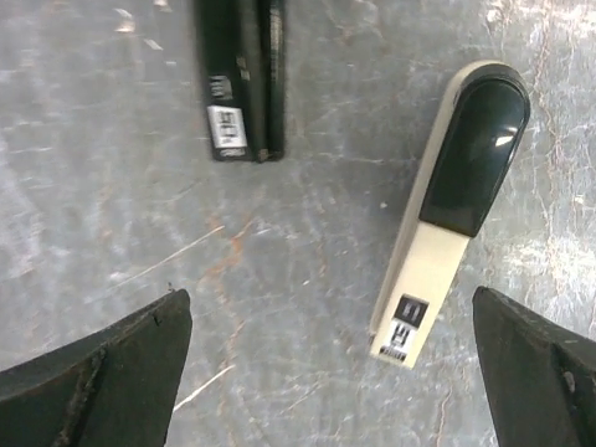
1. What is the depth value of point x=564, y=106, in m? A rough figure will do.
0.22 m.
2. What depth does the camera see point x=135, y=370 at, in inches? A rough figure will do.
4 in.
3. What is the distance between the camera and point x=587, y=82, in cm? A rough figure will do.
22 cm.
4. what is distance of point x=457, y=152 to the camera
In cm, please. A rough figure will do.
18 cm.
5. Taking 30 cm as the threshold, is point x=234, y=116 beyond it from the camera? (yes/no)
No.
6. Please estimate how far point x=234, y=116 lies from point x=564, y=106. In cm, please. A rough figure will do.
15 cm.
